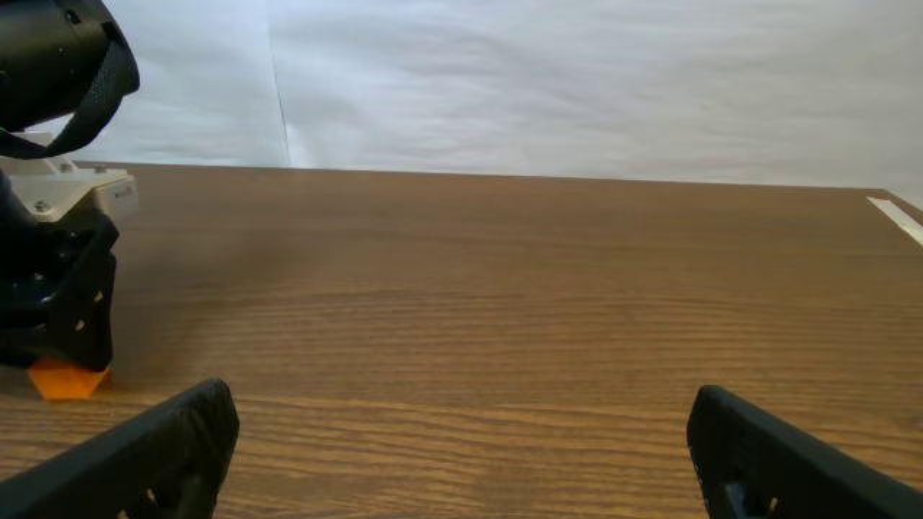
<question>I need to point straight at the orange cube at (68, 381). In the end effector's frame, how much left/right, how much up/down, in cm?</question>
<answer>left by 25.2cm; down by 13.3cm</answer>
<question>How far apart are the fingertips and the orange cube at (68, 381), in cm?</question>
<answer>32.1cm</answer>
